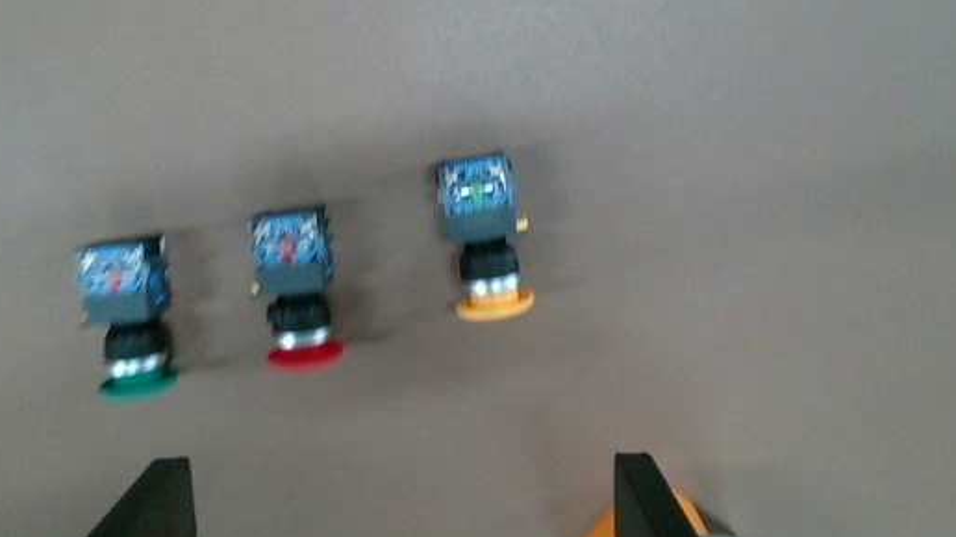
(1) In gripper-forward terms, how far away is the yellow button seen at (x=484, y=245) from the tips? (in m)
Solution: 0.195 meters or so.
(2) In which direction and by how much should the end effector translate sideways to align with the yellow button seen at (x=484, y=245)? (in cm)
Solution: That's 2.9 centimeters right.
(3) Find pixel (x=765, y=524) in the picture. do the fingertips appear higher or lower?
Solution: The fingertips are higher in the picture.
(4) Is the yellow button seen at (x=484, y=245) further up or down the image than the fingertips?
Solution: In the image, the yellow button seen at (x=484, y=245) appears further up.
